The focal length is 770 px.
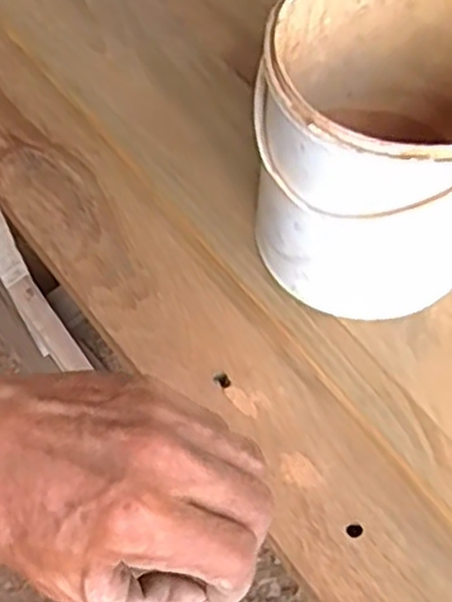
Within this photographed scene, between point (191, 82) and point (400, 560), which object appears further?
point (191, 82)

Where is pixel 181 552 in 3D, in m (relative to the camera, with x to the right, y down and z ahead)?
(-0.015, 0.088, 0.258)

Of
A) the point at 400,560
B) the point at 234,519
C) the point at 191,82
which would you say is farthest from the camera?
the point at 191,82

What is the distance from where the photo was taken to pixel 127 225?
2.158 feet

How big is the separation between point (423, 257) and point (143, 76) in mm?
329

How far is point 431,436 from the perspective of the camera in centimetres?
57.7

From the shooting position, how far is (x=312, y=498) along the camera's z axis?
53.7 cm

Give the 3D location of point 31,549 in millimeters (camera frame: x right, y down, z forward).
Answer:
(-71, 90, 265)

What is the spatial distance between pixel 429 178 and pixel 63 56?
0.40 metres

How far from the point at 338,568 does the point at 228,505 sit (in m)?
0.27

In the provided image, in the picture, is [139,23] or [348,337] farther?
[139,23]

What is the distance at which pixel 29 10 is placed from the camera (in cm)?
80.6

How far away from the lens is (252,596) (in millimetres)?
1245

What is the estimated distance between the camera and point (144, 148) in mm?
713

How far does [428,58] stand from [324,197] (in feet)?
0.55

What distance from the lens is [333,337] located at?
0.62 m

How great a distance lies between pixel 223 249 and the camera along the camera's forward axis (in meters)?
0.65

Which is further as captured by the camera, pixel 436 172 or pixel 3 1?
pixel 3 1

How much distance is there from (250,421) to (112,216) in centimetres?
21.9

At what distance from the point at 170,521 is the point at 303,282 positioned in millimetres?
389

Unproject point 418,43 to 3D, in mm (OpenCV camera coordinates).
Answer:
(139, -184, 614)

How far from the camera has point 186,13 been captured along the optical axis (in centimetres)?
80.6

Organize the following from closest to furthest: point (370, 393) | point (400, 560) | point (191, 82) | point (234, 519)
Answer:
1. point (234, 519)
2. point (400, 560)
3. point (370, 393)
4. point (191, 82)
